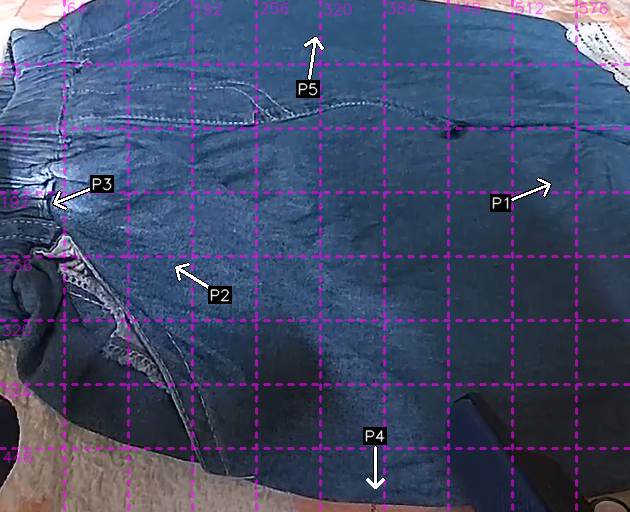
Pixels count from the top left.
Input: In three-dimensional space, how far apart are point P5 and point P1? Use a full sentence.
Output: distance from point P5 to point P1 is roughly 0.171 m
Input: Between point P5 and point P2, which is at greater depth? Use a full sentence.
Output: Ranking point P5 and point P2 by depth, the farther comes out as point P5.
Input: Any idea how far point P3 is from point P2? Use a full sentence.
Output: Point P3 and point P2 sit about 0.060 m from each other.
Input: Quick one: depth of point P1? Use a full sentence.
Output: The range from the camera to point P1 is 0.257 m.
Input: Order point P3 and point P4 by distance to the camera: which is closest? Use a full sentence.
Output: Out of point P3 and point P4, closest to the camera is point P4.
